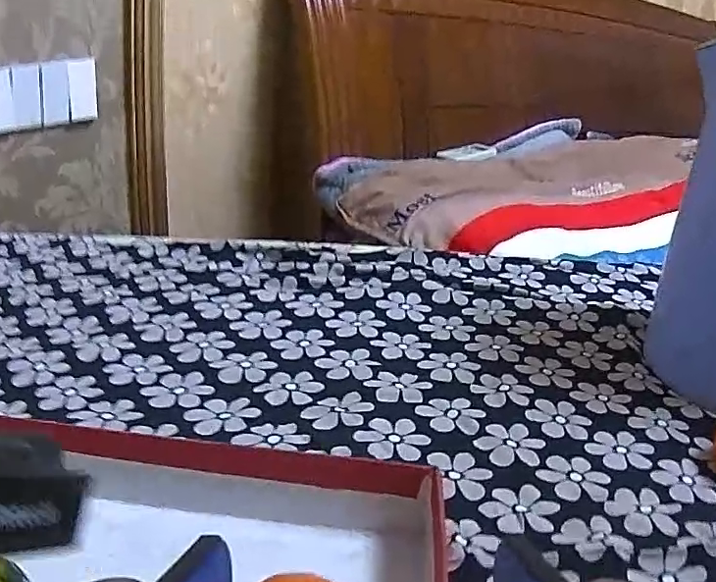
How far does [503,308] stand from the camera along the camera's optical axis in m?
0.528

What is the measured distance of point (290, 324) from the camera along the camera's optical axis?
19.07 inches

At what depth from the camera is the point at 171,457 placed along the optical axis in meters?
0.290

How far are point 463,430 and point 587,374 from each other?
0.114 m

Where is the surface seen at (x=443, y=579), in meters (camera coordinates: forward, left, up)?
(0.227, -0.028, -0.094)

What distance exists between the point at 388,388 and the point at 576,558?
163 millimetres

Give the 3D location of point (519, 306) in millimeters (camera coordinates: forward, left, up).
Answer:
(533, -119, -10)

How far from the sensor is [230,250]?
60.1cm

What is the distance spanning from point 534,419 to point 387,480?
0.138 metres

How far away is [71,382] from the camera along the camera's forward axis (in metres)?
0.402

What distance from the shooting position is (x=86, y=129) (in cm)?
104.3

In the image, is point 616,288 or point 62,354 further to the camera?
point 616,288

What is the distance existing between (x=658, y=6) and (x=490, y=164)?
3.537ft

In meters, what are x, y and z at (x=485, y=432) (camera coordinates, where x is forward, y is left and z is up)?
(0.377, -0.068, -0.074)

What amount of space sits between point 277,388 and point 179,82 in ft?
2.893

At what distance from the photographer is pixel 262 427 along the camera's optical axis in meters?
0.370

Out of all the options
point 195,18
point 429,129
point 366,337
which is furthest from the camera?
point 429,129

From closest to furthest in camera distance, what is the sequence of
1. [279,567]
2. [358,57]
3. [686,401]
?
[279,567] → [686,401] → [358,57]

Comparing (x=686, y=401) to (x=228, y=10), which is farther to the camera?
(x=228, y=10)

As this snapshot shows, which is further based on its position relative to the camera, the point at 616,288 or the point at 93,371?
the point at 616,288

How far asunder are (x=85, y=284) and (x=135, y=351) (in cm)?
12.6

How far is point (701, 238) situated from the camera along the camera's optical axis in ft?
1.383

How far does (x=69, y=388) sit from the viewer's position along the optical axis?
1.300 feet
